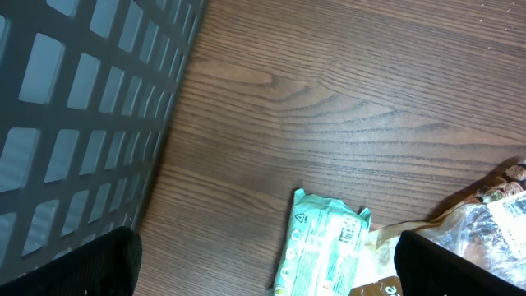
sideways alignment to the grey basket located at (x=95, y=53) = Left by 8 centimeters
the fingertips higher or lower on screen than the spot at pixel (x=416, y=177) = Lower
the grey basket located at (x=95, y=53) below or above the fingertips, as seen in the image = Above
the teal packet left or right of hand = Right
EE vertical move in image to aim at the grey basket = Up
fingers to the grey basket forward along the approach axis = 7 centimeters
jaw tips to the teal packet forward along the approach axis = 13 centimeters
